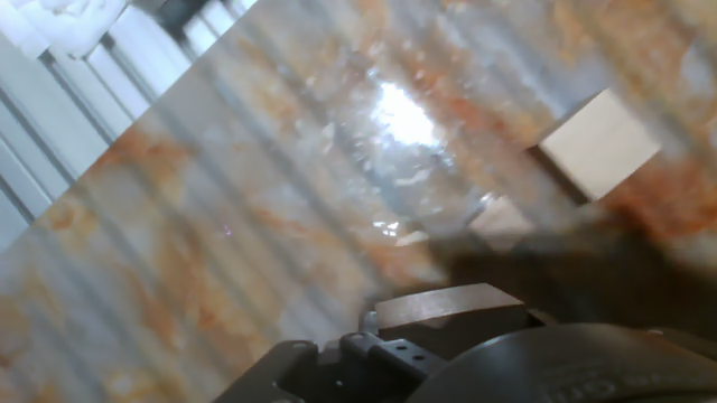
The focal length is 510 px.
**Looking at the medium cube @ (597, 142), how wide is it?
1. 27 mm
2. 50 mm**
2

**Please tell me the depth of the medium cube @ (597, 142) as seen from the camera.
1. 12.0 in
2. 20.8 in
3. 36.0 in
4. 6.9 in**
1

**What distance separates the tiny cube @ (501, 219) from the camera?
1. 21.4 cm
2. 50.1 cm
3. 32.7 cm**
3

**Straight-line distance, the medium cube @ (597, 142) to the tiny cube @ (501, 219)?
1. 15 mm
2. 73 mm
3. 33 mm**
2

